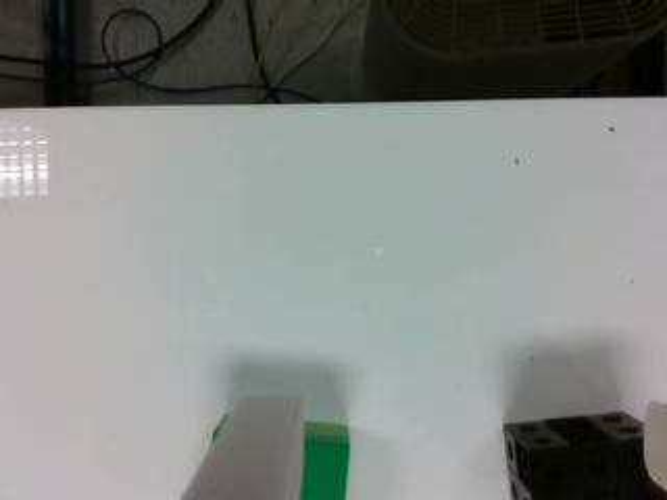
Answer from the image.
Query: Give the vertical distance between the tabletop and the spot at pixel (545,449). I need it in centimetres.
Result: 3.6
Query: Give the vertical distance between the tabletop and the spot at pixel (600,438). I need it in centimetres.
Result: 2.8
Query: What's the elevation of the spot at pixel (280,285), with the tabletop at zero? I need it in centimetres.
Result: 0.0
